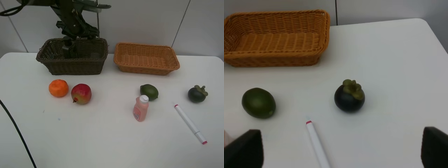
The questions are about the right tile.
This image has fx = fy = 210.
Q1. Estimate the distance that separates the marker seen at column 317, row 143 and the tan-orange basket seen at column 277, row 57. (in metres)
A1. Looks like 0.233 metres.

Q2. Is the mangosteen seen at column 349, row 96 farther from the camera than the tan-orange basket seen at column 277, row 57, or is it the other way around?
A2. The tan-orange basket is farther.

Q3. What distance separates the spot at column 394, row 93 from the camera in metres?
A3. About 0.464 metres.

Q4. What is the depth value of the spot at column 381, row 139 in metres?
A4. The camera is 0.395 metres from the spot at column 381, row 139.

